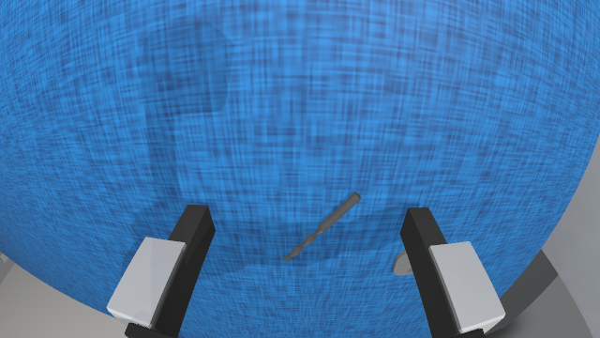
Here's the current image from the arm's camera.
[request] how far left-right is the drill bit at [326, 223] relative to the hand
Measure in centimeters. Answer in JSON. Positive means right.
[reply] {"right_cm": 1.0}
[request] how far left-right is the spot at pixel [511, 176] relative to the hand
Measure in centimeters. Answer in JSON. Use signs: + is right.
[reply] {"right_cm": 12.6}
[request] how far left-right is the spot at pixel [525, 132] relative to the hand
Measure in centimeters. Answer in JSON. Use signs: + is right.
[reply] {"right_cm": 12.4}
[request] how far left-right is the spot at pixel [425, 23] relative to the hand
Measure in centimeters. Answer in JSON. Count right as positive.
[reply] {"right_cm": 4.5}
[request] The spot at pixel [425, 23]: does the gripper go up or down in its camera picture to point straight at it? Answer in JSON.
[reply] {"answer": "up"}
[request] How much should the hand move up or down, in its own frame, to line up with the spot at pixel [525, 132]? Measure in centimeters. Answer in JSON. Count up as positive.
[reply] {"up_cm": 5.4}
